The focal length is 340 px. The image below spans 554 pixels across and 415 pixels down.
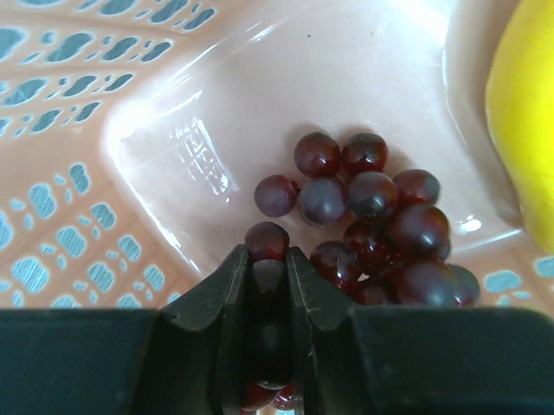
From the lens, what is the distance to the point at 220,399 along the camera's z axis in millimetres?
69

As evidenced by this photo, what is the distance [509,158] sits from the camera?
137mm

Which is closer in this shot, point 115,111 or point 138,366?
point 138,366

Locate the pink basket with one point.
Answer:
(52, 173)

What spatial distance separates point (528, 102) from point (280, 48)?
0.316 feet

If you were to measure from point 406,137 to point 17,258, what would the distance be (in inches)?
6.74

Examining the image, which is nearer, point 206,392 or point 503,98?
point 206,392

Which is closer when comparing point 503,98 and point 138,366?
point 138,366

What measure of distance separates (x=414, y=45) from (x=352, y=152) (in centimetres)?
4.9

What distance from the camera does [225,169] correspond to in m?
0.18

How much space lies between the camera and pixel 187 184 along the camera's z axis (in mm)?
189

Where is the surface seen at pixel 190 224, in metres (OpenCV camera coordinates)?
(-0.048, 0.008, 0.202)

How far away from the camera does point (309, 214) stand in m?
0.15

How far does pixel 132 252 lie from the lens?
177 millimetres

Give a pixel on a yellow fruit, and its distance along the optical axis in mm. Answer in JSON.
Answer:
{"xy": [519, 104], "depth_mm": 122}

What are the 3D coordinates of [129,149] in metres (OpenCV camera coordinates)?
(-0.076, -0.033, 0.180)

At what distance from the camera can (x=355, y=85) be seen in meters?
0.15

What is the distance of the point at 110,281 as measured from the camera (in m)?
0.16

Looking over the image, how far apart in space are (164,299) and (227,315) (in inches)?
4.72
